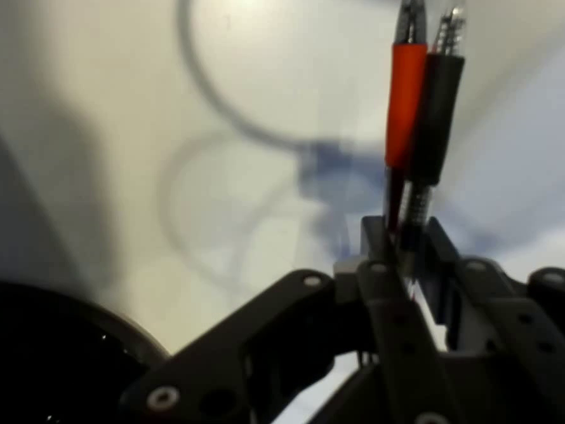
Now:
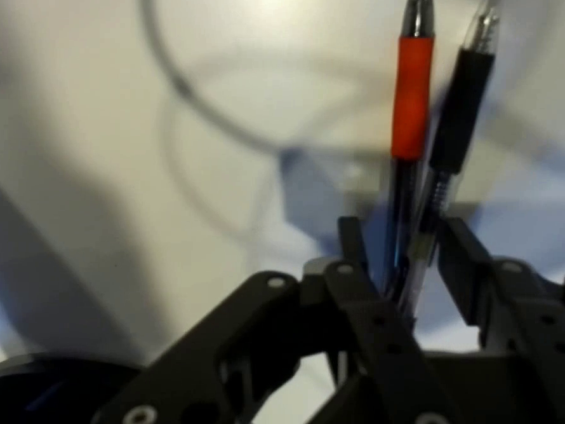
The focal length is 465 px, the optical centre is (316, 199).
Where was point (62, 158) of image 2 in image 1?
[54, 93]
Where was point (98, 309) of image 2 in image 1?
[55, 240]
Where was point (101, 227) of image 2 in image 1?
[77, 162]
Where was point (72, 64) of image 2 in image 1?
[84, 11]
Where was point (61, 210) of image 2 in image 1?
[42, 140]
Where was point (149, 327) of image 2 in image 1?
[102, 267]
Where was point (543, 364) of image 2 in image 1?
on the gripper
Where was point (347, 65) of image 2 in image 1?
[322, 59]
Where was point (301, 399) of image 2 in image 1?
hidden
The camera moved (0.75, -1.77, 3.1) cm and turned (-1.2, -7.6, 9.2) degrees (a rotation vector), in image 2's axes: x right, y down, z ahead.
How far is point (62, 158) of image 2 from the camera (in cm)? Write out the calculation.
Match in image 1: (54, 93)
Lens distortion: small
Corrected for the turn = (54, 93) rotated by (1.2, 7.6, -9.2) degrees = (116, 126)
Disparity in x = 116 - 62 = 54 px
Pixels from centre = 116 - 316 = -200 px
Depth = (focal length × move right - pixels from centre × move ahead) / disparity = (465 × 0.75 - (-200) × 3.1) / 54 = (348.75 - (-620)) / 54 = 968.75 / 54 = 17.9 cm
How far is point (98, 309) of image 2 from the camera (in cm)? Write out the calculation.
Match in image 1: (55, 240)
Lens distortion: small
Corrected for the turn = (55, 240) rotated by (1.2, 7.6, -9.2) degrees = (139, 262)
Disparity in y = 262 - 309 = -47 px
Pixels from centre = 262 - 199 = 63 px
Depth = (focal length × move down - pixels from centre × move ahead) / disparity = (465 × (-1.77) - 63 × 3.1) / (-47) = (-823.05 - 195.3) / (-47) = -1018.35 / (-47) = 21.7 cm
